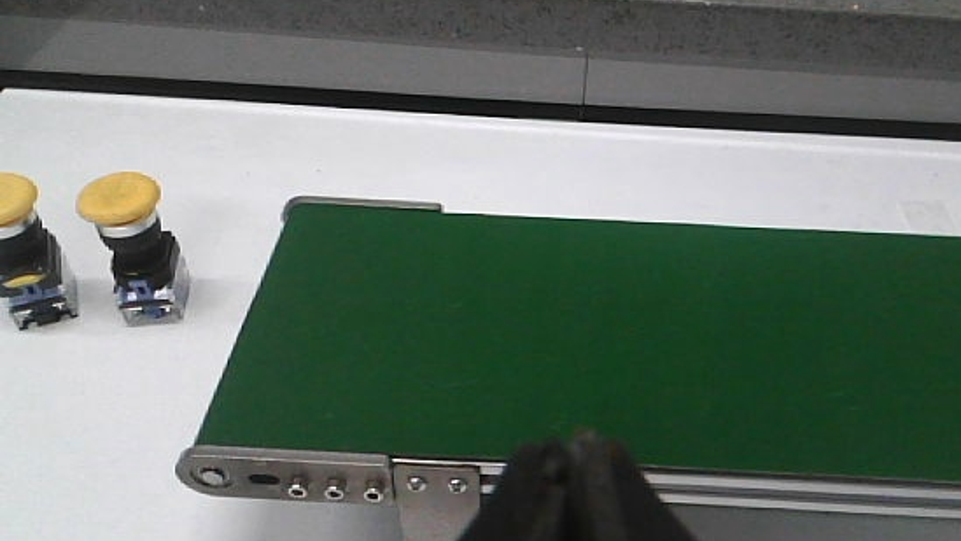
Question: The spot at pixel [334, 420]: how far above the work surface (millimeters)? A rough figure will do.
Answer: It's 69 millimeters up.

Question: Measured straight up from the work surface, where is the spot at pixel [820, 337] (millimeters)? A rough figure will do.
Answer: It's 70 millimeters up.

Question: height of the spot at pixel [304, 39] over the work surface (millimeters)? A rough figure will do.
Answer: Its height is 49 millimeters.

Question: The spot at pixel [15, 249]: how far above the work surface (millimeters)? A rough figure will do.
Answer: Its height is 50 millimeters.

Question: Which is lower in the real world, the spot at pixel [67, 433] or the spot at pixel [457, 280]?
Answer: The spot at pixel [67, 433] is lower.

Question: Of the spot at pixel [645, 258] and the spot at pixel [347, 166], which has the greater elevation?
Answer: It's the spot at pixel [645, 258].

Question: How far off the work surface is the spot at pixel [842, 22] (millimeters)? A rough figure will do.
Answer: Its height is 89 millimeters.

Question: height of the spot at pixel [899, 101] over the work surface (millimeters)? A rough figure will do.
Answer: It's 30 millimeters up.

